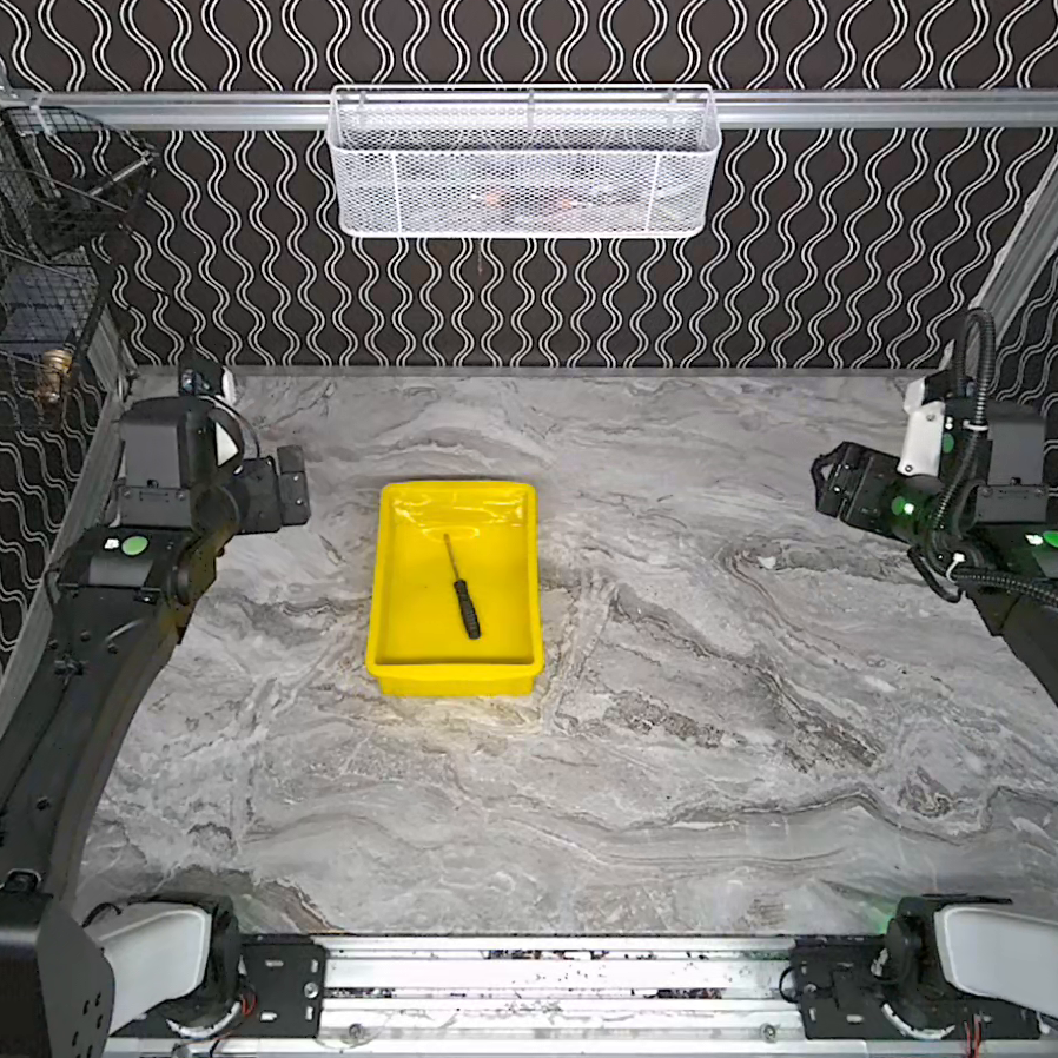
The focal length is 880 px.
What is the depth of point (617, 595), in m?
1.014
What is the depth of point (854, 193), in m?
1.056
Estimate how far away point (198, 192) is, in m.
1.060
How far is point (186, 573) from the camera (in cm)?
56.3
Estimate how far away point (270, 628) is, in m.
0.983
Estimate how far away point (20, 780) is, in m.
0.444
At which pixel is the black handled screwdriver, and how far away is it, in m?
(471, 627), 0.965 m
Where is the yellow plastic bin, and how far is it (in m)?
(418, 643), 0.959 m
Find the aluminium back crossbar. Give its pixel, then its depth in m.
(87, 110), 0.938 m
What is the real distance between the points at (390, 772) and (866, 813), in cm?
47.1
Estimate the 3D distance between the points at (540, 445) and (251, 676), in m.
0.457
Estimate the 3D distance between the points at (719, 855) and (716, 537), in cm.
36.5
